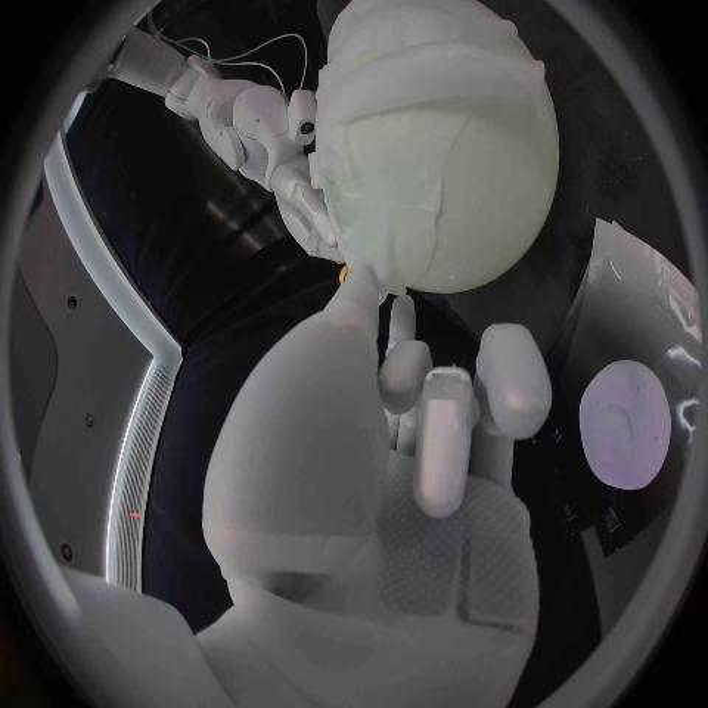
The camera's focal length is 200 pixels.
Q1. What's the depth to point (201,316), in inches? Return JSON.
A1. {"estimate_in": 43.8}

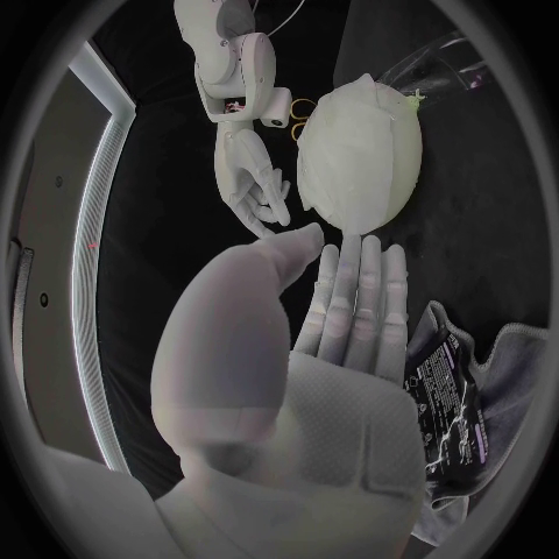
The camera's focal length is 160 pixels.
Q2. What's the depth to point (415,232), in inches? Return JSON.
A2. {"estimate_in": 6.6}

